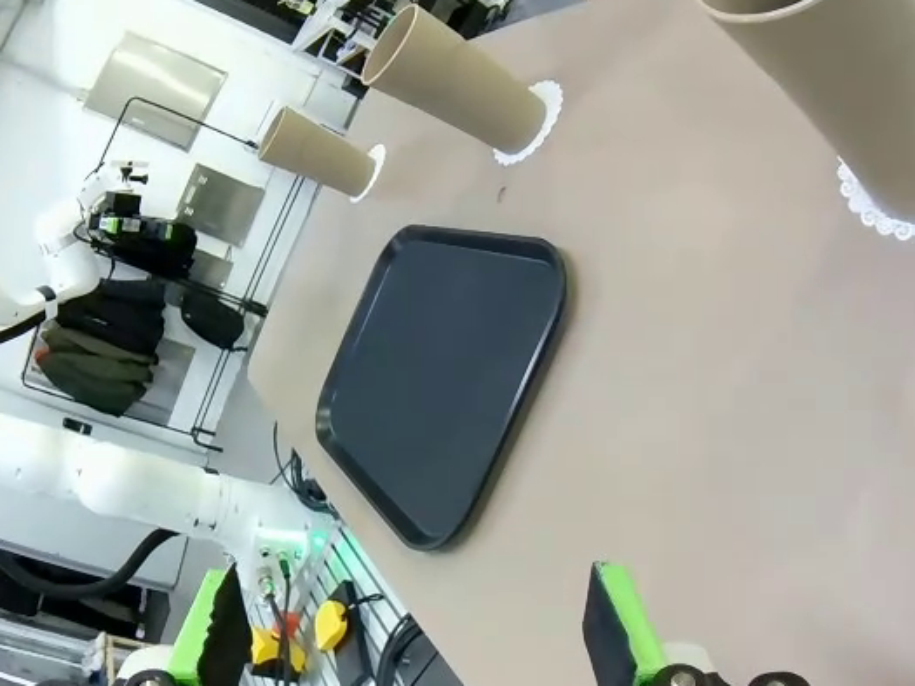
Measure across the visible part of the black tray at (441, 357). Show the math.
Physical size ≈ 26.3 cm
Edge pixels: (374, 506), (495, 234)
Size in pixels = √((495 - 374)² + (506 - 234)²) = 298 px
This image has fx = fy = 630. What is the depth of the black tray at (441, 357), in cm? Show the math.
Distance from the camera = focal length · physical size / size in pixels = 630 · 26.3 / 298 = 55.6 cm
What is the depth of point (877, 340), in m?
0.241
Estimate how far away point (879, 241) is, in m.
0.248
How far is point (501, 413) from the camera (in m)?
0.465
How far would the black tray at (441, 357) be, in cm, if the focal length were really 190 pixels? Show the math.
Distance from the camera = focal length · physical size / size in pixels = 190 · 26.3 / 298 = 16.8 cm
